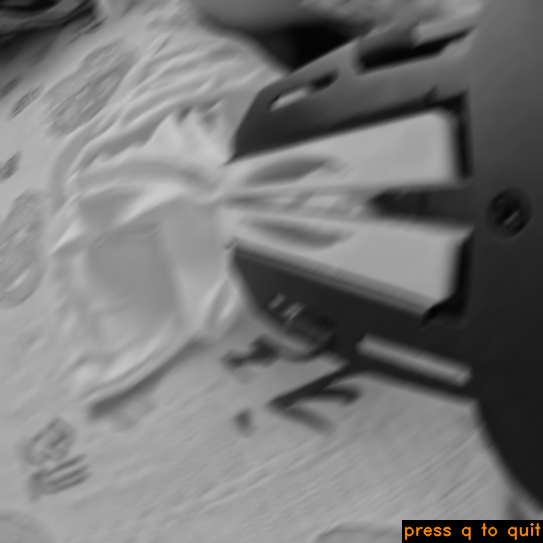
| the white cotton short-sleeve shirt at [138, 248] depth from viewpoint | 48.2 centimetres |
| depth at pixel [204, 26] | 64.6 centimetres |
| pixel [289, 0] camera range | 56.3 centimetres |
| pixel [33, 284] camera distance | 50.6 centimetres |
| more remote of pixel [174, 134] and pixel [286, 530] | pixel [174, 134] |
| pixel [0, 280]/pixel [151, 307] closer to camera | pixel [151, 307] |
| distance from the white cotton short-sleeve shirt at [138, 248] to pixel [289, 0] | 50.9 centimetres |
